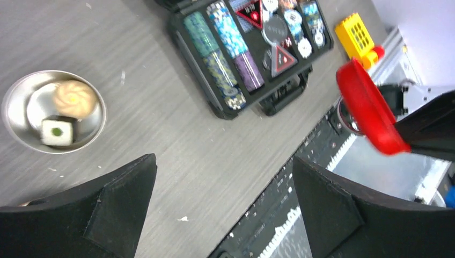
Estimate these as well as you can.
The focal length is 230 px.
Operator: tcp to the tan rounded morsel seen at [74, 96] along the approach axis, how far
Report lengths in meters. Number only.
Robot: 0.176
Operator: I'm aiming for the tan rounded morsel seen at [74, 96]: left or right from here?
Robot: left
